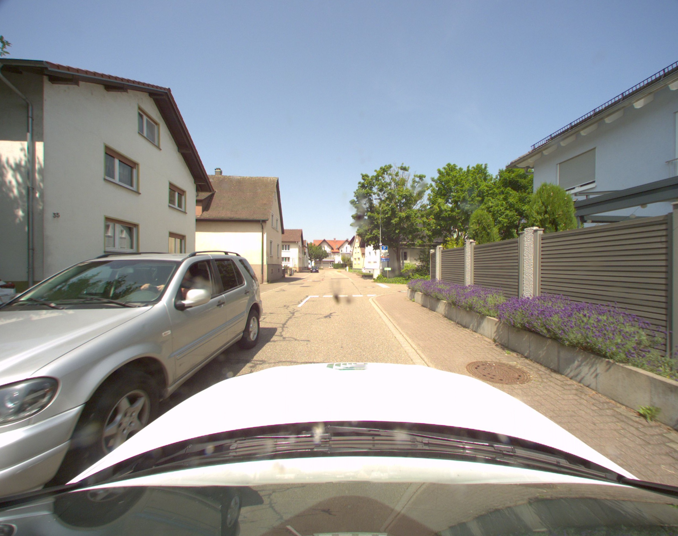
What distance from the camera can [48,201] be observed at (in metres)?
7.69

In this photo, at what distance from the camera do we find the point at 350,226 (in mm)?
26613

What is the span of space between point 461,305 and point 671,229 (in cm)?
343

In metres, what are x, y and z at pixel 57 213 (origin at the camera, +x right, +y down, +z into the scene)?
(-8.97, -1.62, 7.95)

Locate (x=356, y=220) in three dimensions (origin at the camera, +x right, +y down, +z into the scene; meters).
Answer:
(1.25, -4.33, 24.39)

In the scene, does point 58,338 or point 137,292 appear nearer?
point 58,338

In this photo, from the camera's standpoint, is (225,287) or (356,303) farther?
(356,303)

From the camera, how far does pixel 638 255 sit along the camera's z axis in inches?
120

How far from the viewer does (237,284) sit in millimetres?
4450

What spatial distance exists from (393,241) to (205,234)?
54.2ft

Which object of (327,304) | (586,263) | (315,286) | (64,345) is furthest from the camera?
(315,286)

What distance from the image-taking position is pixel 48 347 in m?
1.77

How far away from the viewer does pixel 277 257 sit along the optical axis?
87.7 feet

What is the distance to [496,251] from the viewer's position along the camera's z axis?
5858 millimetres

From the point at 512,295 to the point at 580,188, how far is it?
7756mm

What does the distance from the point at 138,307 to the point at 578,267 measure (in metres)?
5.72

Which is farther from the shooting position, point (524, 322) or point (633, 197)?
point (633, 197)

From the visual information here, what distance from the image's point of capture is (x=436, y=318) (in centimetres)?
688

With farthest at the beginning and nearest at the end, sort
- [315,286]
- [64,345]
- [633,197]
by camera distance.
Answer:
[315,286] > [633,197] > [64,345]

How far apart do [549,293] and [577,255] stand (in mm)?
740

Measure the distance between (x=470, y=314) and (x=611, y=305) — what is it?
2518 mm

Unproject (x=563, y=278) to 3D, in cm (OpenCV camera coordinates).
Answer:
(353, 19, 408)

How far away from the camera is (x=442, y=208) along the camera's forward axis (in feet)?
73.6
